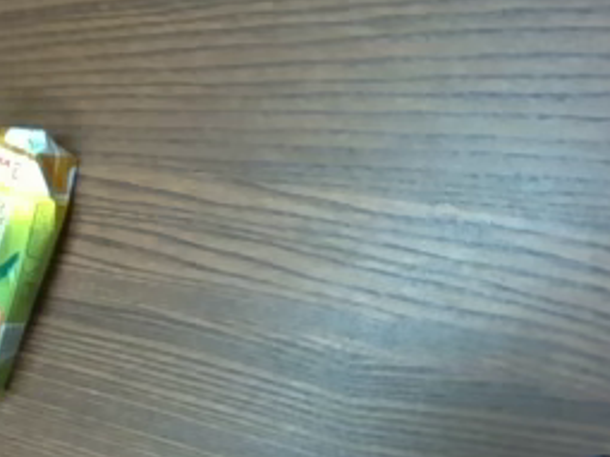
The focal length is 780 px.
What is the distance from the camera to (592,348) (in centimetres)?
34.4

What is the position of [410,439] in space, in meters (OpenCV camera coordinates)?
(0.045, 0.093, 0.355)

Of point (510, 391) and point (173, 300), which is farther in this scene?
point (173, 300)

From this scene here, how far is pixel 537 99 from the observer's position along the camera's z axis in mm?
359

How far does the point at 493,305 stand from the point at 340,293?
6.7 centimetres

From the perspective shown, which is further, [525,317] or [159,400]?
[159,400]

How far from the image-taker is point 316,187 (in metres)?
0.374

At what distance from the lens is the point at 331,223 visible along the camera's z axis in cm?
37.1

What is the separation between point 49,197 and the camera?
373mm

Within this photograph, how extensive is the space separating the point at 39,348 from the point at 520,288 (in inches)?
9.35

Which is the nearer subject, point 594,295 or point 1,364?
point 594,295

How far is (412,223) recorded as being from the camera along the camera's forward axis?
36.4 centimetres

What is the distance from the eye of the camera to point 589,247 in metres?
0.349

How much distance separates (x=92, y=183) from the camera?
398 millimetres

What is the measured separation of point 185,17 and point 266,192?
103 millimetres

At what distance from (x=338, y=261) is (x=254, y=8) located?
0.134m

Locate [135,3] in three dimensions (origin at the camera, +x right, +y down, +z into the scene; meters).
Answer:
(-0.091, -0.120, 0.404)

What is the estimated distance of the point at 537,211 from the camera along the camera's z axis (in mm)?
354

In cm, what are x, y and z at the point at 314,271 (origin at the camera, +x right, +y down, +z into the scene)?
(0.3, 2.0, 37.0)

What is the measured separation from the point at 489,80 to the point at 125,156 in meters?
0.180

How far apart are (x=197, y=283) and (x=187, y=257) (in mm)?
14
